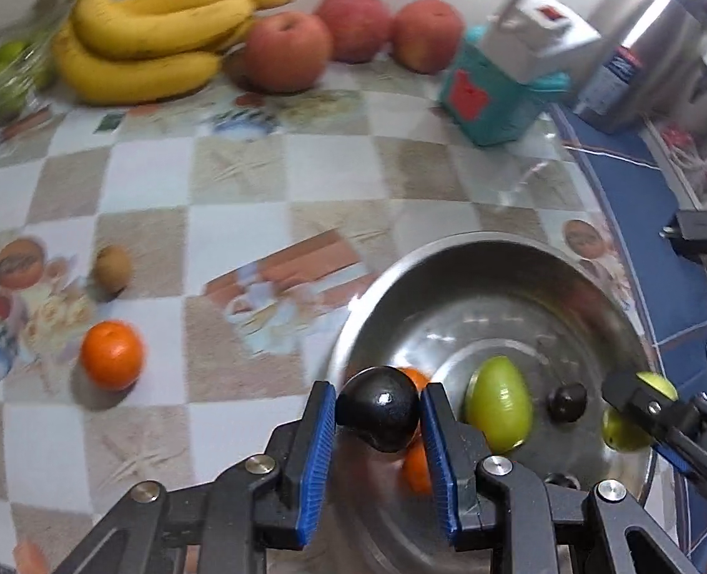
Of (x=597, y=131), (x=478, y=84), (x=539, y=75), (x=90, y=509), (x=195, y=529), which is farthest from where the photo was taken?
(x=597, y=131)

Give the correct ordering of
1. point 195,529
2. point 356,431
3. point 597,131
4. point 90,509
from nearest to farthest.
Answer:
point 195,529 < point 356,431 < point 90,509 < point 597,131

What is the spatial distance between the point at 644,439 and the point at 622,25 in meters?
0.436

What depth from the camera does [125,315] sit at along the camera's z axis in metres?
0.195

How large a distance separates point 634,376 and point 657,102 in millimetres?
600

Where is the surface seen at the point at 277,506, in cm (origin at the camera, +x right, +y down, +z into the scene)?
(-1.6, 4.5, 6.9)

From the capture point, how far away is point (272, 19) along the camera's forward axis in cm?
24.4

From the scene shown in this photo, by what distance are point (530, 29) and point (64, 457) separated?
1.250 ft

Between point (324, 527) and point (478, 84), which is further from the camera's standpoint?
point (478, 84)

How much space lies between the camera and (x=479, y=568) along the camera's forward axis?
17.1 centimetres

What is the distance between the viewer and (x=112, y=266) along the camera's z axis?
0.184 metres

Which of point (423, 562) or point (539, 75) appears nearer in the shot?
point (423, 562)

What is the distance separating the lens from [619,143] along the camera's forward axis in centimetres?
38.7

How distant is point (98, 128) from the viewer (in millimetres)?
238

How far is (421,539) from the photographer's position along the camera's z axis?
0.176 meters

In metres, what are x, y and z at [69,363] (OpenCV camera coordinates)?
(-0.167, 0.044, 0.176)

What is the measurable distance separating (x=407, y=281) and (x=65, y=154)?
0.274 m

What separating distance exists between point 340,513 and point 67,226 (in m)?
0.242

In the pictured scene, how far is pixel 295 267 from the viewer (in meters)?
0.228

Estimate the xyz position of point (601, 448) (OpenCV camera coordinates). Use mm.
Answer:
(176, 116, 214)

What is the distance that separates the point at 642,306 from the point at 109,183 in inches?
17.60

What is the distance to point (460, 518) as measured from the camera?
0.208 ft

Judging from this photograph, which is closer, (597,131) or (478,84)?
(478,84)
